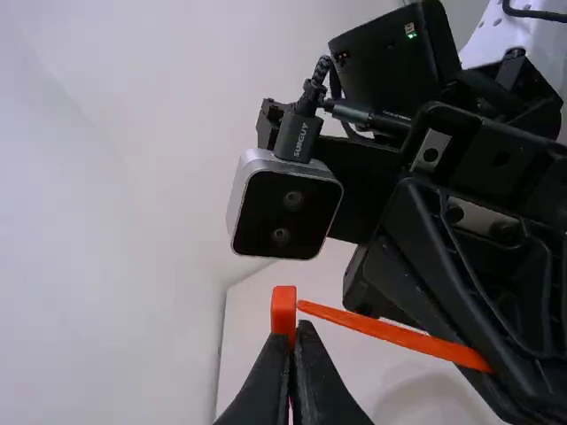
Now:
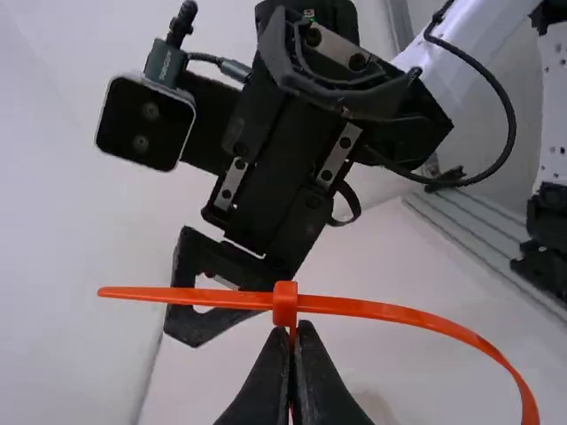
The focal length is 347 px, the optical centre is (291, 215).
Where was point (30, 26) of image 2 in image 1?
[62, 68]
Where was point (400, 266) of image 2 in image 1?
hidden
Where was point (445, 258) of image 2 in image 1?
hidden
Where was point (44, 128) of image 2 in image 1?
[87, 162]
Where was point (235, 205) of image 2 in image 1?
moved
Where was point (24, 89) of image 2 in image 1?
[65, 128]
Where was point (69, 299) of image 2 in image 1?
[136, 319]
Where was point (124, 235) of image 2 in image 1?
[172, 251]
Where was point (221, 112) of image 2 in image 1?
moved
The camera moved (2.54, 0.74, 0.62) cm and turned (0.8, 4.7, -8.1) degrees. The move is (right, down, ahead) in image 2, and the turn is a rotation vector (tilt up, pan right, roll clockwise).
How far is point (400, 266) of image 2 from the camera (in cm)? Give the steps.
Match in image 1: hidden, so can't triangulate
Estimated depth ~ 70.9 cm
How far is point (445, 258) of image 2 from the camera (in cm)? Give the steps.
Match in image 1: hidden, so can't triangulate
Estimated depth ~ 68.0 cm
